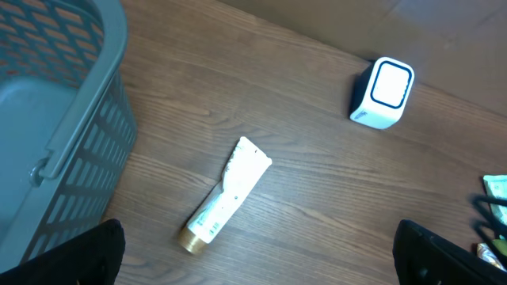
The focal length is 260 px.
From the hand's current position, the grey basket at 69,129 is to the left.
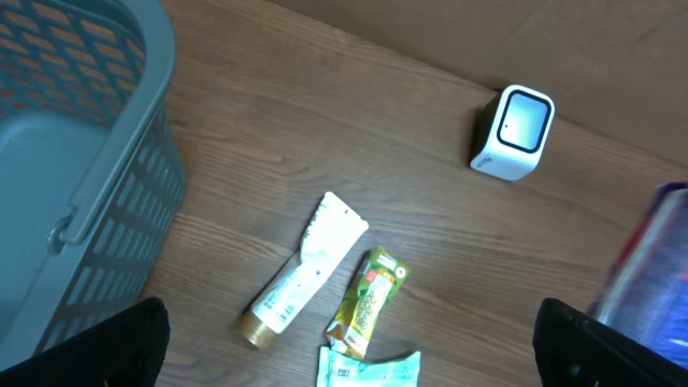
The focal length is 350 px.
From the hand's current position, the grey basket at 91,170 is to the left.
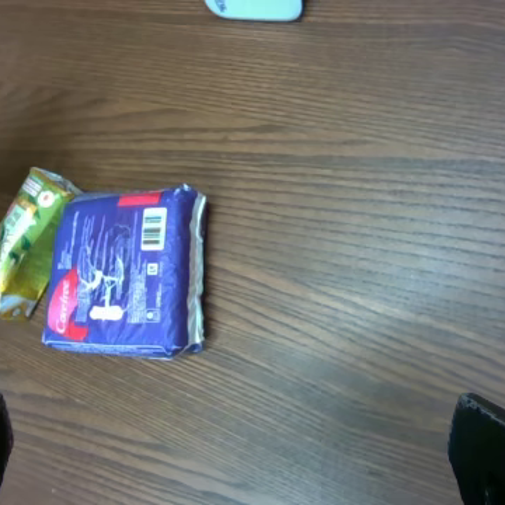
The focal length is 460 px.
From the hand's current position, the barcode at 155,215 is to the left.
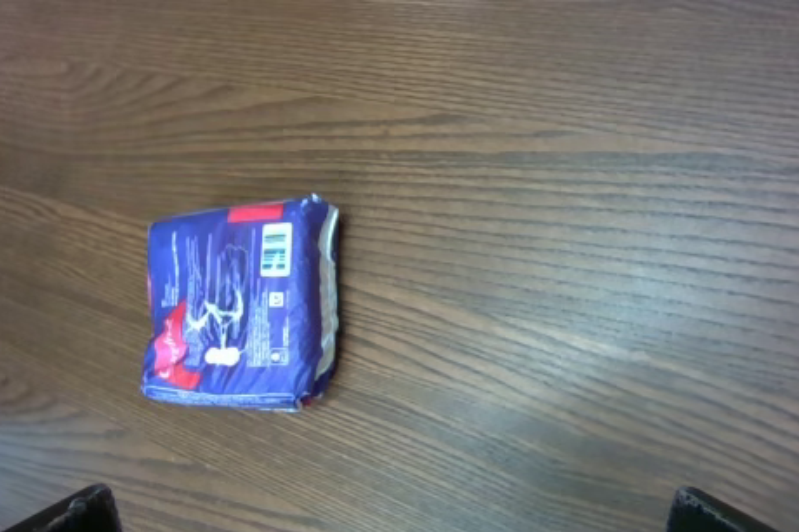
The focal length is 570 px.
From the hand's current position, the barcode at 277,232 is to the left.
